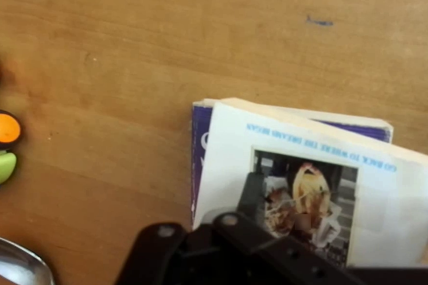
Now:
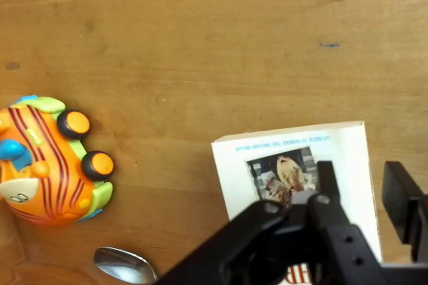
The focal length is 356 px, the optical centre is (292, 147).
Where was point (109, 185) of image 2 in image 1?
[11, 157]
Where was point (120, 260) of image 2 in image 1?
[10, 255]
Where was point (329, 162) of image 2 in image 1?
moved
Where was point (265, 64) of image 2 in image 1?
[231, 33]
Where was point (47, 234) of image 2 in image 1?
out of view
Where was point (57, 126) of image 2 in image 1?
out of view
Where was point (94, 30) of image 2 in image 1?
out of view
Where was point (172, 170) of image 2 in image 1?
[93, 152]
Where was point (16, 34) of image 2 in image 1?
out of view
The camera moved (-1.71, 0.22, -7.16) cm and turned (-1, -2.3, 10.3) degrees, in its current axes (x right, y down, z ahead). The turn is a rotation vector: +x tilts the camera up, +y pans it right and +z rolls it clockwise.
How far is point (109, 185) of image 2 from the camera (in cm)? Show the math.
Same point in image 1: (11, 157)
Lens distortion: small
Without the rotation = (11, 157) rotated by (1, 2.3, -10.3) degrees = (39, 198)
Parallax in x = 39 - 109 = -70 px
Pixels from centre = 39 - 292 = -253 px
Depth = (focal length * move right - pixels from centre * move ahead) / parallax = (356 * (-1.71) - (-253) * (-7.16)) / (-70) = (-608.76 - 1811.48) / (-70) = -2420.24 / (-70) = 34.6 cm
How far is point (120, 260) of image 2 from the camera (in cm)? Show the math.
Same point in image 1: (10, 255)
Lens distortion: small
Without the rotation = (10, 255) rotated by (1, 2.3, -10.3) degrees = (56, 291)
Parallax in x = 56 - 120 = -64 px
Pixels from centre = 56 - 292 = -236 px
Depth = (focal length * move right - pixels from centre * move ahead) / parallax = (356 * (-1.71) - (-236) * (-7.16)) / (-64) = (-608.76 - 1689.76) / (-64) = -2298.52 / (-64) = 35.9 cm
